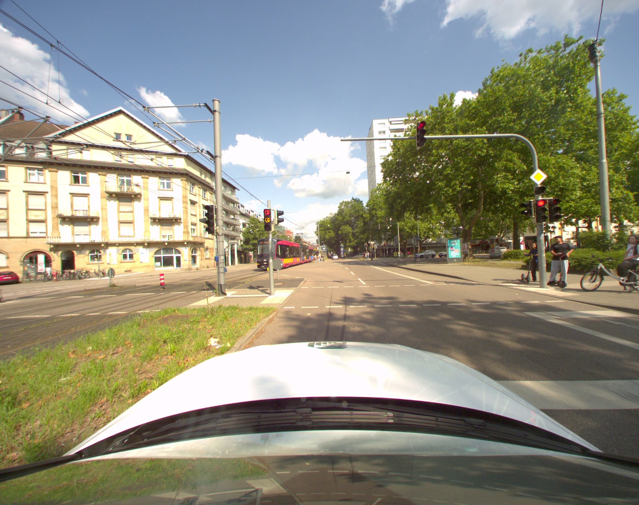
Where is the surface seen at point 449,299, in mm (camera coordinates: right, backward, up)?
(3828, -7279, -1466)

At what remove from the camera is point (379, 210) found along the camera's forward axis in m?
60.5

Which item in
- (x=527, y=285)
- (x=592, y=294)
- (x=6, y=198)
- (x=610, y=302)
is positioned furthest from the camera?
(x=6, y=198)

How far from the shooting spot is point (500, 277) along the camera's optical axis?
11.8 meters

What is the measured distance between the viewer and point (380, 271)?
19.5 metres

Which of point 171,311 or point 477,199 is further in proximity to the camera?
point 477,199

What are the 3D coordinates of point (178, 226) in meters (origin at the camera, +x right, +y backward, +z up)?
(-22.98, -37.73, 3.80)

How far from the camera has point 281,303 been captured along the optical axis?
24.1 ft

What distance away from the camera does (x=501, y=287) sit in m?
9.19

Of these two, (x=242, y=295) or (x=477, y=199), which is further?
(x=477, y=199)

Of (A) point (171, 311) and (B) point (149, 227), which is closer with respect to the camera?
(A) point (171, 311)

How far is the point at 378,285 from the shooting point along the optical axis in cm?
1101

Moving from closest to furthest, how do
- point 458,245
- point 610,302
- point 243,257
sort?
1. point 610,302
2. point 458,245
3. point 243,257

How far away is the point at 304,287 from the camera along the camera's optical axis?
10.9 metres

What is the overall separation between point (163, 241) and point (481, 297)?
4103 centimetres

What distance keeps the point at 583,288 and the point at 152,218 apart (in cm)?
4442

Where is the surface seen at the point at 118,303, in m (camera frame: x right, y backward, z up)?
(-7.38, -8.58, -1.87)

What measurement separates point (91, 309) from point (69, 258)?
3894cm

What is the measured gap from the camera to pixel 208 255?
44.8 meters

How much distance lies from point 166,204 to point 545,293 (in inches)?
1744

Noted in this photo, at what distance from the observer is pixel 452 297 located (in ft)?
25.1

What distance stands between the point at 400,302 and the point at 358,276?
8776 millimetres

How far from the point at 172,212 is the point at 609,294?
1761 inches
